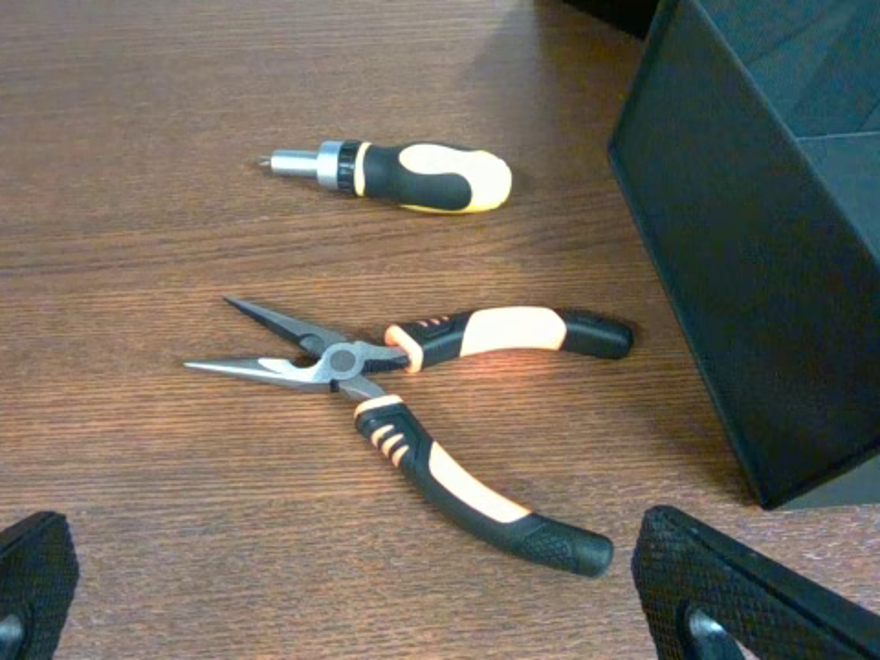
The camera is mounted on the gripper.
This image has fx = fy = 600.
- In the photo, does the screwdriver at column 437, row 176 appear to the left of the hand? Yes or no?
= No
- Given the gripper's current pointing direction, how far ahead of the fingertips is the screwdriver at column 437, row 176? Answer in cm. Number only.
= 18.4
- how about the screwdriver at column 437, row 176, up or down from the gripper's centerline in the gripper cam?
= up
